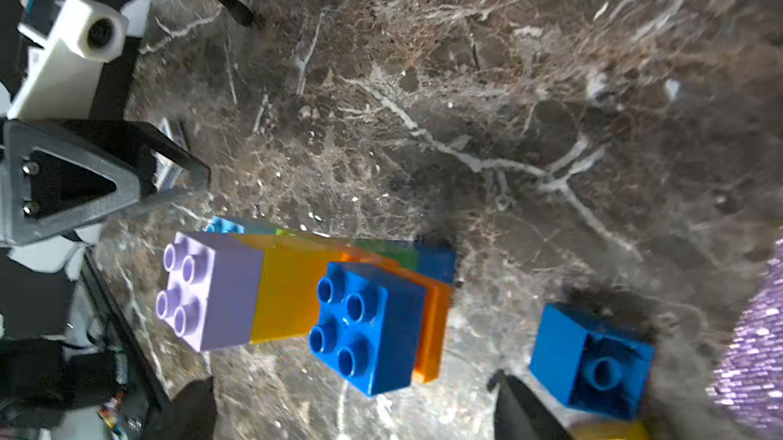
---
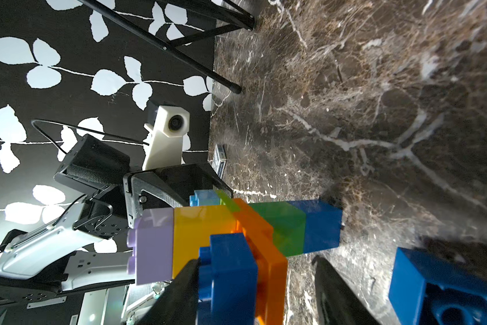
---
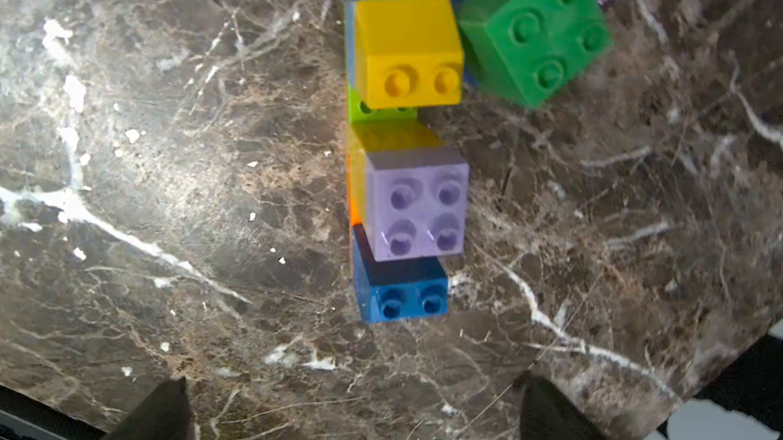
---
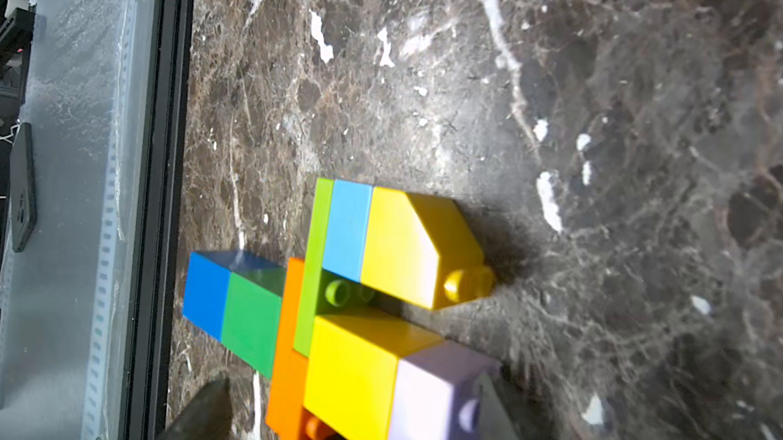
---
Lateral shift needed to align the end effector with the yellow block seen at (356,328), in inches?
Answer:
0.1 inches right.
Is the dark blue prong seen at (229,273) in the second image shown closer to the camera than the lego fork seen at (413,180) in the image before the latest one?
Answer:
Yes.
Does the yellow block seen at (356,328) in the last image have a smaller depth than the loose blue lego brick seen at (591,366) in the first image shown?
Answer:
Yes.
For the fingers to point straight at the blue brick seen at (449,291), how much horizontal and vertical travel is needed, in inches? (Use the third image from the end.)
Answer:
3.7 inches right; 0.3 inches down.
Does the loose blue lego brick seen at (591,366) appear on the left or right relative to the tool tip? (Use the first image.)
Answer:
Right.
